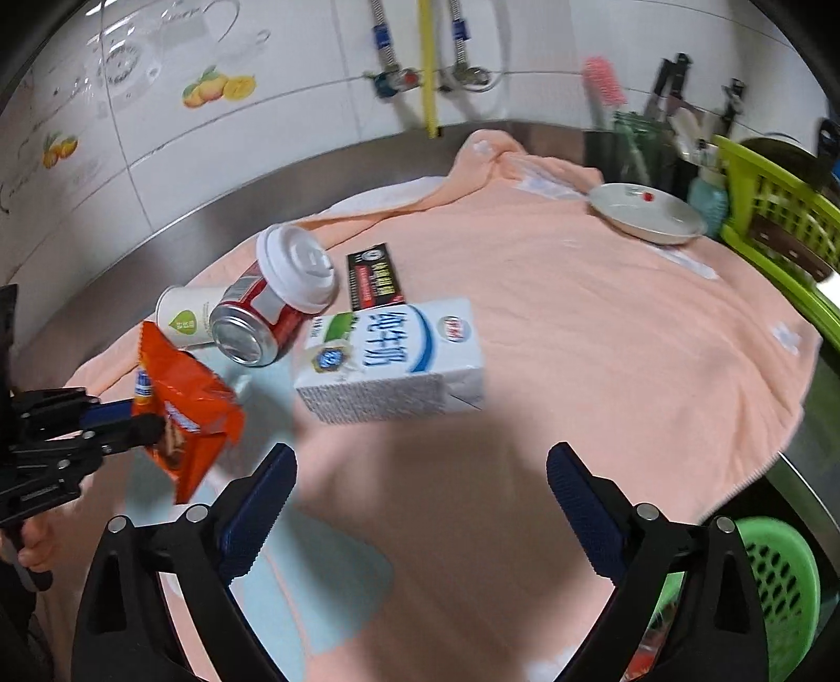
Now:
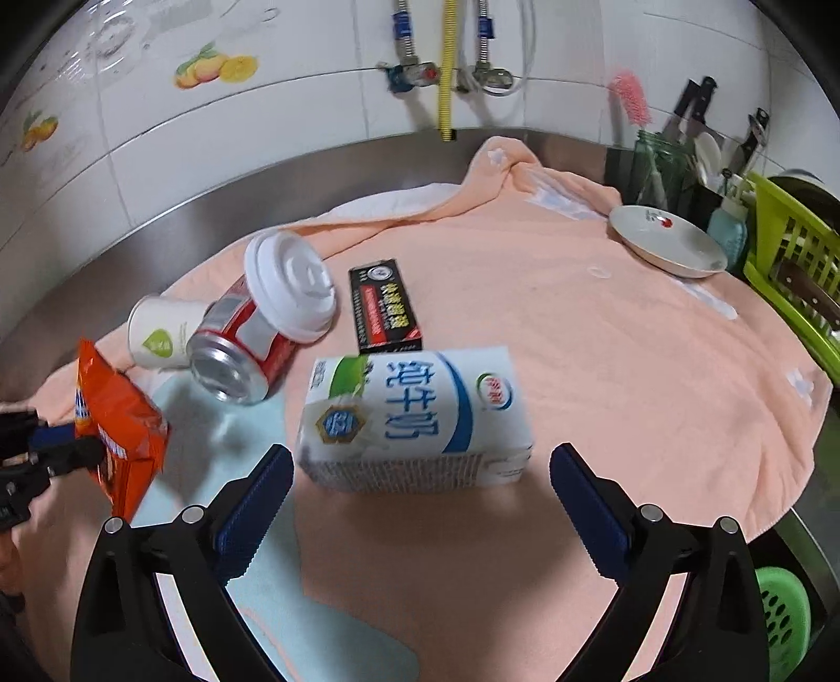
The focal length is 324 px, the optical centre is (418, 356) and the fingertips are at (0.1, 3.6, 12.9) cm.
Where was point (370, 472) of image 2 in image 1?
[354, 396]
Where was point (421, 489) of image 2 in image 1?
[398, 413]
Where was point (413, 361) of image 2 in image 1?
[390, 312]
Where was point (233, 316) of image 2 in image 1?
[248, 290]
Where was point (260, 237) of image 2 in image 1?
[268, 229]
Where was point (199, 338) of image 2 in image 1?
[220, 308]
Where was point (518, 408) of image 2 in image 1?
[474, 342]
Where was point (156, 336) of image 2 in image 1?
[181, 316]
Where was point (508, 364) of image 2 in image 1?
[468, 310]
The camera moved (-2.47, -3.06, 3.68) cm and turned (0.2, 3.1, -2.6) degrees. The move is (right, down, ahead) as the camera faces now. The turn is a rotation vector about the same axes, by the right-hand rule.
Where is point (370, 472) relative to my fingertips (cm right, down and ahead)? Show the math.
Same point in image 1: (354, 396)
Lens distortion: small
Corrected for the turn = (354, 396) rotated by (-0.2, -3.1, 2.6) degrees = (334, 394)
Parallax in y = 394 - 472 = -78 px
Pixels from centre = 394 - 356 = 38 px
Depth = (focal length × move down - pixels from centre × move ahead) / parallax = (324 × (-3.06) - 38 × 3.68) / (-78) = (-991.44 - 139.84) / (-78) = -1131.28 / (-78) = 14.5 cm
Right of the camera ≈ -2.2 cm
Down from the camera ≈ 5.5 cm
From the fingertips = (right, down, depth) - fingertips = (-2.2, 5.5, 14.5) - (0.1, 3.6, 12.9) = (-2.3, 1.9, 1.6) cm
Between the fingers? no
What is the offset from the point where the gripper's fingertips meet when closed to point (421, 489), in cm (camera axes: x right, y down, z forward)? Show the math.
Same point in image 1: (398, 413)
Lens distortion: too large to triangulate
Depth by eye ≈ 15.2 cm
Right of the camera ≈ 0.2 cm
Down from the camera ≈ 6.6 cm
From the fingertips = (right, down, depth) - fingertips = (0.2, 6.6, 15.2) - (0.1, 3.6, 12.9) = (0.1, 3.0, 2.3) cm
Between the fingers? no
